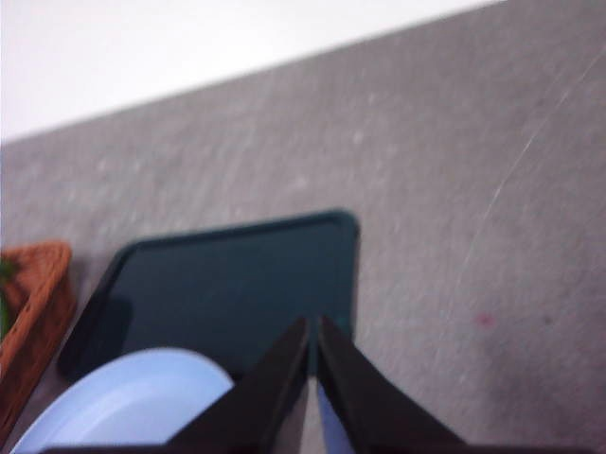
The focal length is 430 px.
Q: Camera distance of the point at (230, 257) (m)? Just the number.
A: 0.40
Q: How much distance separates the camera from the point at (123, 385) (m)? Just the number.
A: 0.33
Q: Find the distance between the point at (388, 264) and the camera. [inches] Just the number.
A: 14
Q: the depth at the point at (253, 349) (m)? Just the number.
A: 0.32
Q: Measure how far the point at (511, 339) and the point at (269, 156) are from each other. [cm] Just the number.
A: 34
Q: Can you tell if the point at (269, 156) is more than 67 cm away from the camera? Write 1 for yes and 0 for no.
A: 0
